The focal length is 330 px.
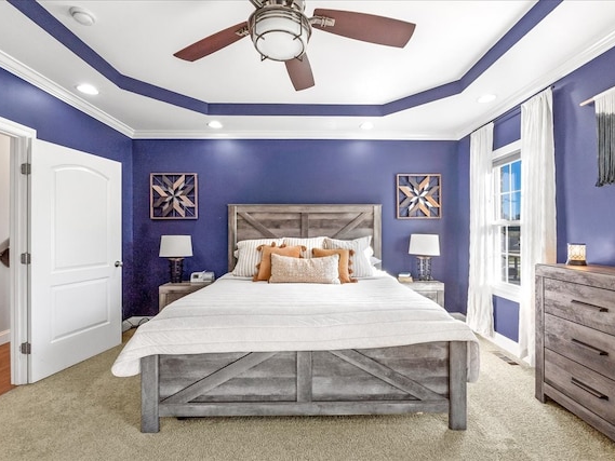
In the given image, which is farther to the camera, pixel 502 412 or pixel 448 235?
pixel 448 235

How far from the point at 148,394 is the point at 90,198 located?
219 cm

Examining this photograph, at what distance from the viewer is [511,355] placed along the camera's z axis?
3176mm

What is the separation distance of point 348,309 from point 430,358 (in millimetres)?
584

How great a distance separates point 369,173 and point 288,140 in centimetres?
115

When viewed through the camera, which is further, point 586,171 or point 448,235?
point 448,235

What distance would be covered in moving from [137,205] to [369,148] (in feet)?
10.2

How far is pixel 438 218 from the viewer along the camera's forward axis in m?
4.35

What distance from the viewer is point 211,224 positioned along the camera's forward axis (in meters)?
4.33

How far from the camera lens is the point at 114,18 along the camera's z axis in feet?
7.23

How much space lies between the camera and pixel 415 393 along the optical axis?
2.03 meters

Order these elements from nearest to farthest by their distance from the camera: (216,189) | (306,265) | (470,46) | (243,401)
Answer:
1. (243,401)
2. (470,46)
3. (306,265)
4. (216,189)

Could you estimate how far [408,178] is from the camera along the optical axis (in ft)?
14.3

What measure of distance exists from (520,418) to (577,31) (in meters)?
2.55

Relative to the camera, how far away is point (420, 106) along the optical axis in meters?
3.41

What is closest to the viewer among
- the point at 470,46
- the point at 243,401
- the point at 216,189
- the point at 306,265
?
the point at 243,401

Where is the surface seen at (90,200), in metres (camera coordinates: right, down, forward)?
(-2.14, -0.30, 3.31)

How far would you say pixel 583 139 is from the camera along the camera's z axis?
2413mm

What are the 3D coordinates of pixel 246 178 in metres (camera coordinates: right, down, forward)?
(-0.79, -0.68, 4.33)

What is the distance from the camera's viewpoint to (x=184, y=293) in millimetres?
3778

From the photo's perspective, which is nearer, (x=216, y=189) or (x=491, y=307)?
(x=491, y=307)

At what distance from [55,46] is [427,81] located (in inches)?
118

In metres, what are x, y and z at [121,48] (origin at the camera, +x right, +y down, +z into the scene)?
(-1.42, -1.40, 2.57)
